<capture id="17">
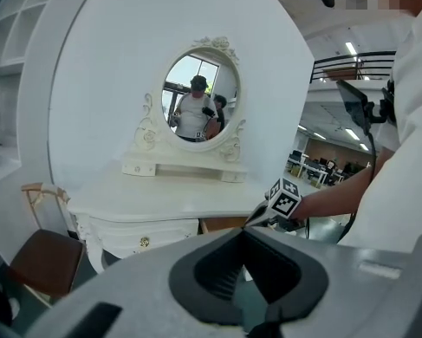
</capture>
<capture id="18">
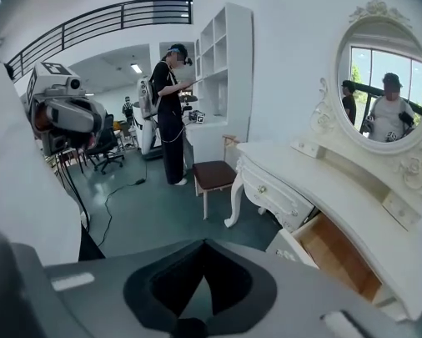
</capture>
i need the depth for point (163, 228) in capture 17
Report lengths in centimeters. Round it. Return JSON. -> {"estimate_cm": 49}
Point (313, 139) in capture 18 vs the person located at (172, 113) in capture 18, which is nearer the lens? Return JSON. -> {"estimate": "point (313, 139) in capture 18"}
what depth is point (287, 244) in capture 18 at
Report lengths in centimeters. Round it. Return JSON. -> {"estimate_cm": 26}
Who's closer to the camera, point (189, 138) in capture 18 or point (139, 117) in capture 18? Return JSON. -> {"estimate": "point (189, 138) in capture 18"}
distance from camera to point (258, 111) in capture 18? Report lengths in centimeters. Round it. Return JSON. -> {"estimate_cm": 119}
